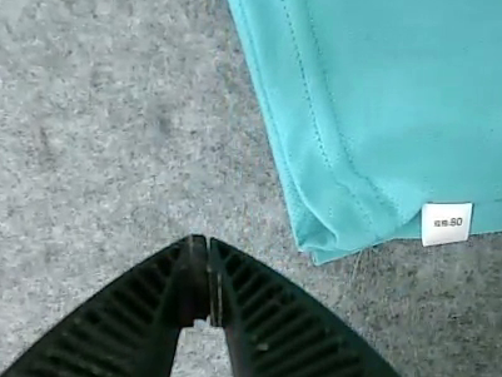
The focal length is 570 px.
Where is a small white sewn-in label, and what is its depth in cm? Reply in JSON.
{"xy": [445, 222], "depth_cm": 19.1}
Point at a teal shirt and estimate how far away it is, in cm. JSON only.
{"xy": [438, 19], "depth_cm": 17.8}
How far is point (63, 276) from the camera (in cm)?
20.6
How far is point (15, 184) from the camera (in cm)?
19.6
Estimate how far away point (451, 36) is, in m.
0.180
